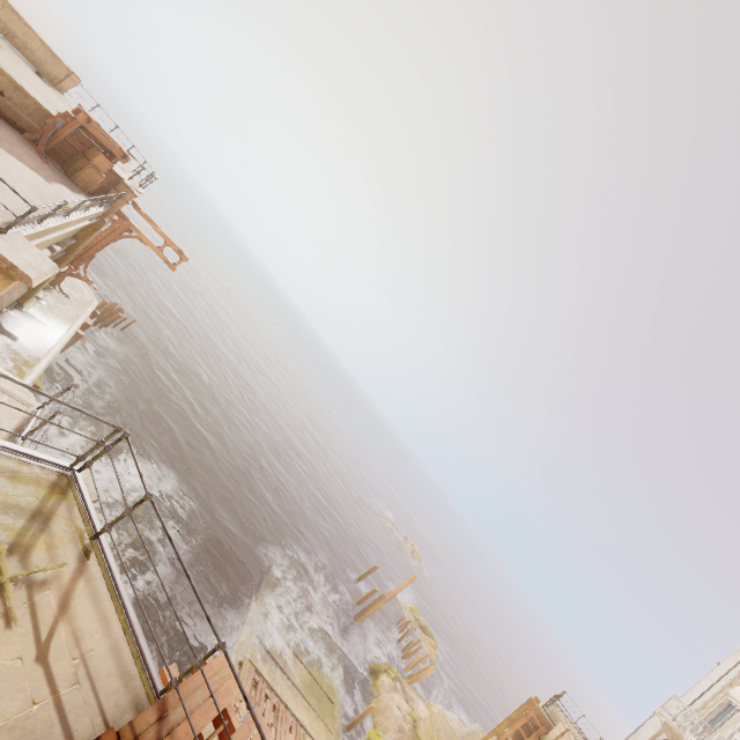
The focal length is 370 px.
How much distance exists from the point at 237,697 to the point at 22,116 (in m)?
21.2

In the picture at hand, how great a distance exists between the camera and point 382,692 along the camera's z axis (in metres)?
22.5

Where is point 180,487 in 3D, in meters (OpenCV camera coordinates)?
(-11.04, 6.85, 21.61)

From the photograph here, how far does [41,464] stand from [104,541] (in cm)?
145

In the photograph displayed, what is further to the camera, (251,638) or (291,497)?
(291,497)

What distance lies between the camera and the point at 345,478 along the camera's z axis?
6147 cm

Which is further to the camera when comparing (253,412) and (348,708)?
(253,412)

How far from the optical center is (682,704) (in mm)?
18844

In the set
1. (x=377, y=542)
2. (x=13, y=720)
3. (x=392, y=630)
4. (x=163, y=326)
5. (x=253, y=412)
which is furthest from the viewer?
(x=377, y=542)

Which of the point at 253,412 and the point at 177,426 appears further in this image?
the point at 253,412

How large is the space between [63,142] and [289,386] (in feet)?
206

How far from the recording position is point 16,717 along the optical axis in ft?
11.1

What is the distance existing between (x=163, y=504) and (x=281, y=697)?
10.2 metres

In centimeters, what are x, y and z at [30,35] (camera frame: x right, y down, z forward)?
(-1377, -1358, 1502)

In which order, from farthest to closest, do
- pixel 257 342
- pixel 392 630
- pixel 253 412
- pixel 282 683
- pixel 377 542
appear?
pixel 257 342, pixel 377 542, pixel 253 412, pixel 392 630, pixel 282 683

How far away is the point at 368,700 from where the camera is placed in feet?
72.4

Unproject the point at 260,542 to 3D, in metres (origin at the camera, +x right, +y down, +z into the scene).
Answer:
(-7.38, 11.68, 25.00)

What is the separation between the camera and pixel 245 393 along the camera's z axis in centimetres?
4550

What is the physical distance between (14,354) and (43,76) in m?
12.4

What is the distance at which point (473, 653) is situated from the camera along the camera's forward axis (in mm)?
55031

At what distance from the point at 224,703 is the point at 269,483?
1155 inches

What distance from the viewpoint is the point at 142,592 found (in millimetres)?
14484

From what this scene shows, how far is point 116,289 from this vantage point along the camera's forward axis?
33.1m
